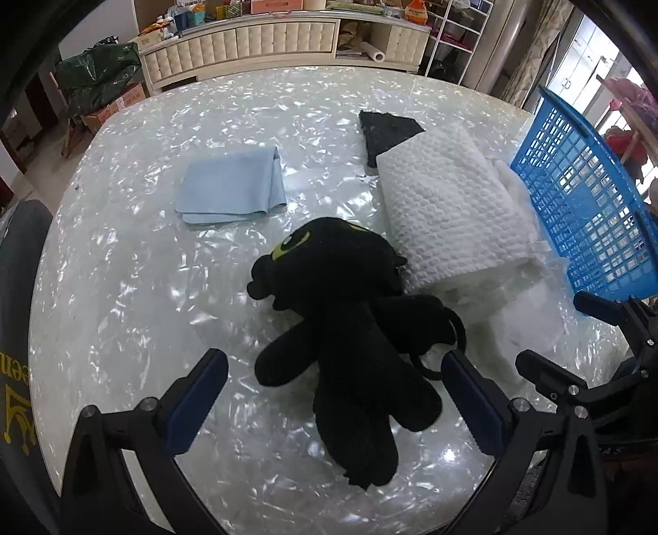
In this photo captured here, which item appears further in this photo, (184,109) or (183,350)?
(184,109)

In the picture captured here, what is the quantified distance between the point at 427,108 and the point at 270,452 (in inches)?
16.52

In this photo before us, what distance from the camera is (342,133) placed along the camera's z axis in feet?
0.762

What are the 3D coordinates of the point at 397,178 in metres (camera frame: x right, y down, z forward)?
(0.049, -0.071, 0.173)

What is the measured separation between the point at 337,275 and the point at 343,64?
159.6 centimetres

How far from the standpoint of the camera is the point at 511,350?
0.143 metres

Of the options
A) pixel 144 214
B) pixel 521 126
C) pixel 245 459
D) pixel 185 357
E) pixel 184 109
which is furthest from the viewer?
pixel 521 126

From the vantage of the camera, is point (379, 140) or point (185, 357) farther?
point (379, 140)

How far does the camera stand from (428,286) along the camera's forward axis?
0.141m

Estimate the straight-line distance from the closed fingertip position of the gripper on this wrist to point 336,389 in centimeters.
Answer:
3.3

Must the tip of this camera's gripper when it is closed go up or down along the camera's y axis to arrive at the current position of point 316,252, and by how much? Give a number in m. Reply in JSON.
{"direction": "up", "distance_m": 0.045}

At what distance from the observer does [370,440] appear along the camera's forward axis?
0.090m

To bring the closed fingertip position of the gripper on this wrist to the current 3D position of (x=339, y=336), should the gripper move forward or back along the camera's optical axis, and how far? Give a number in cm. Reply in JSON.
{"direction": "back", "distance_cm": 2.4}

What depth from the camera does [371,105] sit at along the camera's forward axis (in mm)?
266

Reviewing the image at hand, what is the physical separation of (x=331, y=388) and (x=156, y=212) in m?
0.198

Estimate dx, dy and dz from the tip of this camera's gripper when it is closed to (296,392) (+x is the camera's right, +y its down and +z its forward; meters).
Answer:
(-0.021, 0.035, 0.007)

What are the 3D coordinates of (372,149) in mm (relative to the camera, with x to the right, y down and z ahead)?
(38, -117, 212)

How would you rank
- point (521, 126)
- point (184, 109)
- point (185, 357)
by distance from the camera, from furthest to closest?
point (521, 126) > point (184, 109) > point (185, 357)

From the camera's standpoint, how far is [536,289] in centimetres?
18.1

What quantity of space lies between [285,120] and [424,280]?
0.731ft

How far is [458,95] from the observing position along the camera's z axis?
1.095ft

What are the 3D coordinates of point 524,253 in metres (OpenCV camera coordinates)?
(0.114, -0.013, 0.118)

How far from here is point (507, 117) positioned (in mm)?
337

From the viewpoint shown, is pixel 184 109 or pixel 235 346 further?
pixel 184 109

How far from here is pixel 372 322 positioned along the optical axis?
11.1 centimetres

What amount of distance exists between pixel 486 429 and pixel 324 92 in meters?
0.365

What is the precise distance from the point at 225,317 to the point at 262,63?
1499mm
